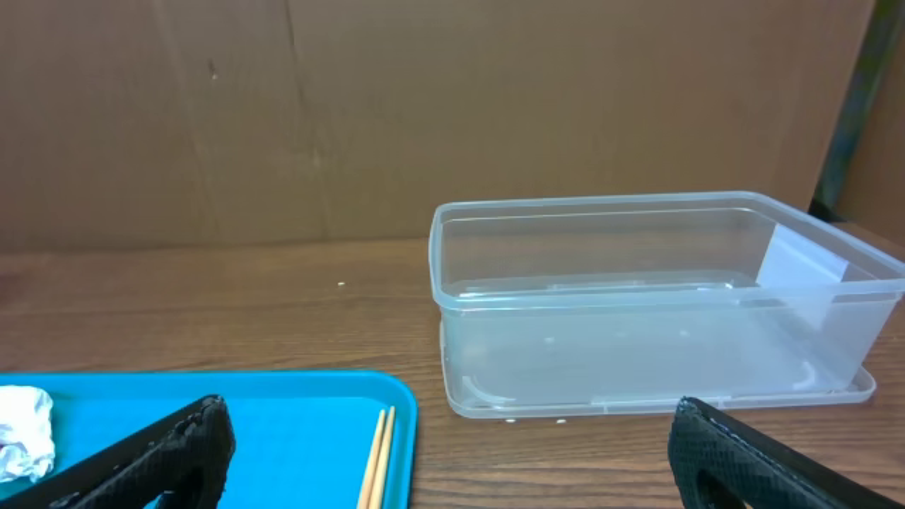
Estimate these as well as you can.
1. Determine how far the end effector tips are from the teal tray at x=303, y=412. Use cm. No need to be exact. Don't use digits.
twenty-nine centimetres
